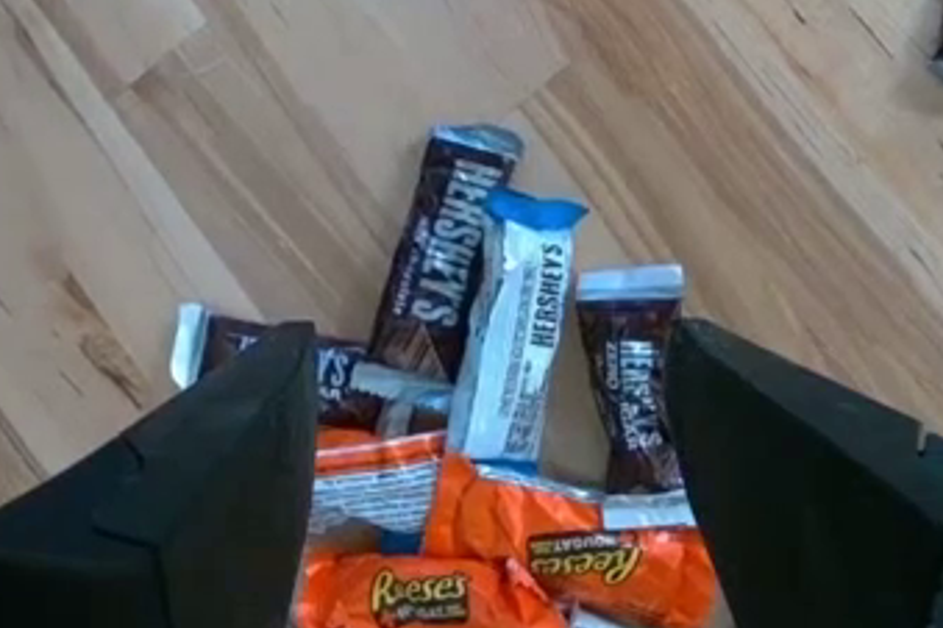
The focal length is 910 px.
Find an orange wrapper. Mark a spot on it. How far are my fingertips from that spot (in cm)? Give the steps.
Where the fingertips would meet: pixel (508, 361), depth ≈ 10.9 cm
Orange wrapper: pixel (616, 559), depth ≈ 25.7 cm
Forward = object depth - fingertip depth = 25.7 - 10.9 = 14.8 cm
Right of the fingertips ≈ 4.5 cm
Down from the fingertips ≈ 8.2 cm
Total distance = √(forward² + right² + down²) = √(14.8² + 4.5² + 8.2²) = 17.5 cm
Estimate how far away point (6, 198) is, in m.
0.309
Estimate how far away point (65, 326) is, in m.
0.303
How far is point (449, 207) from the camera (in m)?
0.276
